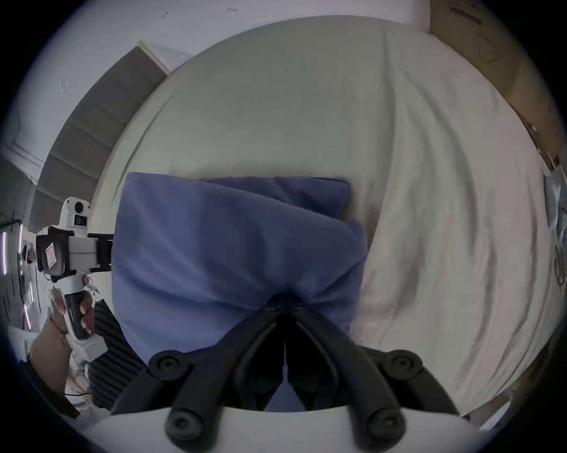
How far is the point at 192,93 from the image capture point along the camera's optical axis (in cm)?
24.0

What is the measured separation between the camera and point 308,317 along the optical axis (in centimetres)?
7.9

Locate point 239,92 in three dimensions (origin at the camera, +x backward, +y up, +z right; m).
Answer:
(-0.179, 0.187, -0.061)

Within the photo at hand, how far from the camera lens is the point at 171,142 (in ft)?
0.64

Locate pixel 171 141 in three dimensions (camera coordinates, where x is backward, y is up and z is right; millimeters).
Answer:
(-197, 131, -170)

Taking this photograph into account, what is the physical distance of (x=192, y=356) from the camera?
0.154 ft

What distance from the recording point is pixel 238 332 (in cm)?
6.7

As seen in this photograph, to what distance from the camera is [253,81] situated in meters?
0.18

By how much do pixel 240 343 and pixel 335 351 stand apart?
0.128ft

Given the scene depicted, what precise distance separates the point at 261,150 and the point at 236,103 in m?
0.10

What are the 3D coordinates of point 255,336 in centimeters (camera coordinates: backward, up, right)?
(-6.5, -5.0, -1.3)

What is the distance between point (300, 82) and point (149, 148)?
0.28m

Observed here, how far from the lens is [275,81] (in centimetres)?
16.4

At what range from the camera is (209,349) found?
0.05 metres

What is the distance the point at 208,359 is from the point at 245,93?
0.26 m

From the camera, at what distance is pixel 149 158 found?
0.21 metres
